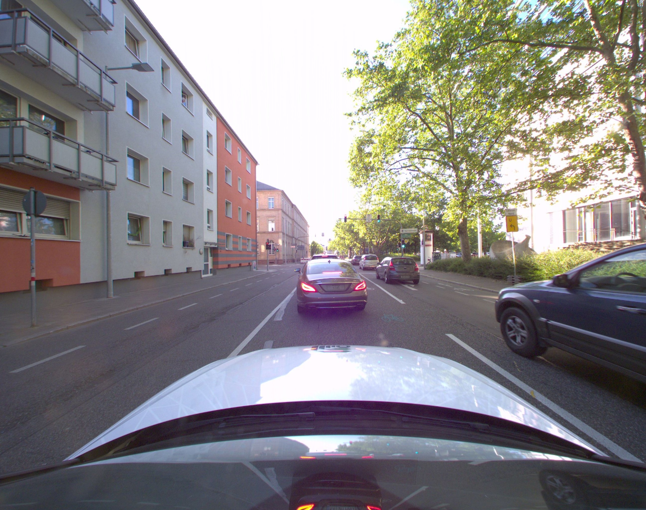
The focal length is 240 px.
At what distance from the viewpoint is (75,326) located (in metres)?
5.86

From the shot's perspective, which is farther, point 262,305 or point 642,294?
point 262,305

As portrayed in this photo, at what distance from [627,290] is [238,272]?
76.1ft

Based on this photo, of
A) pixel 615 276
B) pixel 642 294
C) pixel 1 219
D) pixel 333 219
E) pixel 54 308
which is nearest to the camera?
pixel 642 294

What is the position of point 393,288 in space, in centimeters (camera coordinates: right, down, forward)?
(305, 157, 1109)

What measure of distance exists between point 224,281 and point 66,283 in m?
7.53

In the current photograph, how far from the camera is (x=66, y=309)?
7278 millimetres

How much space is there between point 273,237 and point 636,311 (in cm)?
4446

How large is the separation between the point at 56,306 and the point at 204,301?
4223mm

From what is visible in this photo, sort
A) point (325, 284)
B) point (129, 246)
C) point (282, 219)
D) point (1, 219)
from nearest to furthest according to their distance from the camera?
point (325, 284)
point (1, 219)
point (129, 246)
point (282, 219)

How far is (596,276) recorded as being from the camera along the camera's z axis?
9.72ft

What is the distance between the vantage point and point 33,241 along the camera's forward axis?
22.7ft

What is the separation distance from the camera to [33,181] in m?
6.97

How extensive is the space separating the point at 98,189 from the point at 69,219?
4.44 ft

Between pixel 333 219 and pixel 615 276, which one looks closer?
pixel 615 276

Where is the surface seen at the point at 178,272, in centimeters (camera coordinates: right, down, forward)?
(-833, 103, 1349)

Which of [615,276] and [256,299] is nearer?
[615,276]

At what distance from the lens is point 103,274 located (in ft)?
29.7

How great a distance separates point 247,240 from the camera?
2574 centimetres

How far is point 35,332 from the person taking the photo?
5.30 m

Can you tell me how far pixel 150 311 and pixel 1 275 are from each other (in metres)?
3.45

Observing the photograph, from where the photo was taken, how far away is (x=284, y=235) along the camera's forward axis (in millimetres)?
47308

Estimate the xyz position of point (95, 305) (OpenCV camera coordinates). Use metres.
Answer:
(-7.55, 1.68, 7.88)
